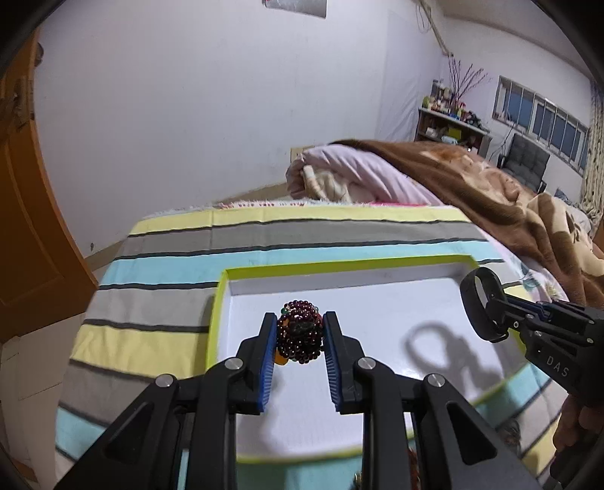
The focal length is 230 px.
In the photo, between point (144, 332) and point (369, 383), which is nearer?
point (369, 383)

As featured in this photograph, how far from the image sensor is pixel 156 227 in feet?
0.965

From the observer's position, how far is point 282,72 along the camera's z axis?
3.029ft

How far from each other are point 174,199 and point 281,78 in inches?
33.41

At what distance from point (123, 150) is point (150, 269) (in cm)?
93.0

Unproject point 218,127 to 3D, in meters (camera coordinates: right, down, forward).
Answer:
(-0.387, -0.640, 0.952)

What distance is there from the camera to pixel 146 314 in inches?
7.36

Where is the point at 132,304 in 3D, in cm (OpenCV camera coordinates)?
(-17.2, 4.7, 19.3)

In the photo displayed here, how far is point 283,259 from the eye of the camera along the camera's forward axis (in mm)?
256

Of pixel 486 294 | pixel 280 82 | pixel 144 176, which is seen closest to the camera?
pixel 486 294

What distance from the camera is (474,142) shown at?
5.033 ft

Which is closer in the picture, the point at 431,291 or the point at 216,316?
the point at 216,316

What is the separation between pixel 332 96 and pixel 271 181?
26.83 inches

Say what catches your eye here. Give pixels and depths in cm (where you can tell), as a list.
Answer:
- dark red beaded bracelet (300,332)
- green-rimmed tray (217,313): 16.5 cm
- striped bedspread (159,271): 23.1 cm

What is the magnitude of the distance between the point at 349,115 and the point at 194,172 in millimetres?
1077

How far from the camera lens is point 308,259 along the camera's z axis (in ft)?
0.843

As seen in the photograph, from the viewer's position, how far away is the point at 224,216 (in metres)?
0.314

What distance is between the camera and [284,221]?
1.007ft
